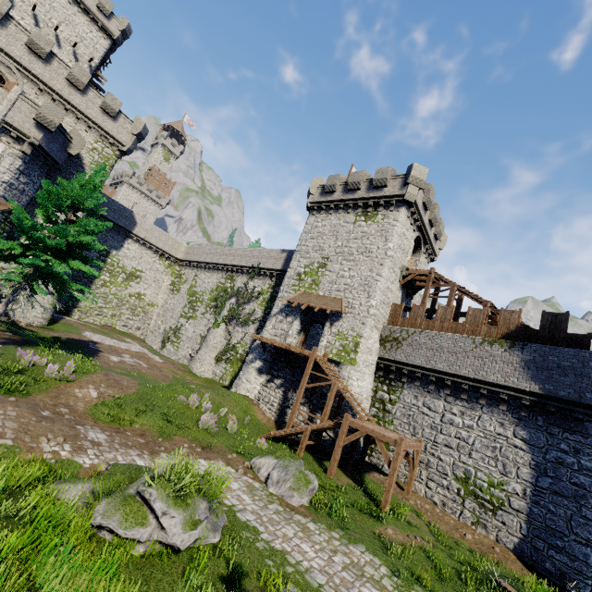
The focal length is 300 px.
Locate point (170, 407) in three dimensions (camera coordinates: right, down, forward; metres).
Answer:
(-6.85, 6.09, 16.17)

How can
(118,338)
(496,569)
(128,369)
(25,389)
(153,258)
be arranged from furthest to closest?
1. (153,258)
2. (118,338)
3. (128,369)
4. (496,569)
5. (25,389)

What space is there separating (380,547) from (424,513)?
5684mm

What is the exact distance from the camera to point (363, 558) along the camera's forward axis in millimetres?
9477

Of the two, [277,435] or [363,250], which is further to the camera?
[363,250]

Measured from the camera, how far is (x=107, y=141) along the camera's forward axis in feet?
99.6

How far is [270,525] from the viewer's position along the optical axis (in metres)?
9.52

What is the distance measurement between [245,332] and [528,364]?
81.1ft

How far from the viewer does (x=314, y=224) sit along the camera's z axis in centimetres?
2919

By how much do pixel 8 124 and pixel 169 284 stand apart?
2601 cm

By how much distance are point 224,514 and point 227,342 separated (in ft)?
84.1

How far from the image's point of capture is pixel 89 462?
916cm

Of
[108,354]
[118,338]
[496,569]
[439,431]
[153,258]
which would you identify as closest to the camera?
[496,569]

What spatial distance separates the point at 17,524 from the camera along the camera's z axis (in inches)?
213

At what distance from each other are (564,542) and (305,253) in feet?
78.1

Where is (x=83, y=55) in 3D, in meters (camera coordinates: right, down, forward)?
(-26.09, -29.61, 36.38)

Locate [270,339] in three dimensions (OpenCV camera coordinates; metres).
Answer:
(-2.08, 3.52, 24.22)

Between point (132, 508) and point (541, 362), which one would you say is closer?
point (132, 508)

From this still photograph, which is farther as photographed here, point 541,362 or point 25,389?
point 541,362

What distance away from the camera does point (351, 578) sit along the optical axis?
27.4 ft

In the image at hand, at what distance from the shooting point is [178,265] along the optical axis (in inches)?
1825

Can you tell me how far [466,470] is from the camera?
640 inches

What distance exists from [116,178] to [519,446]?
298 ft
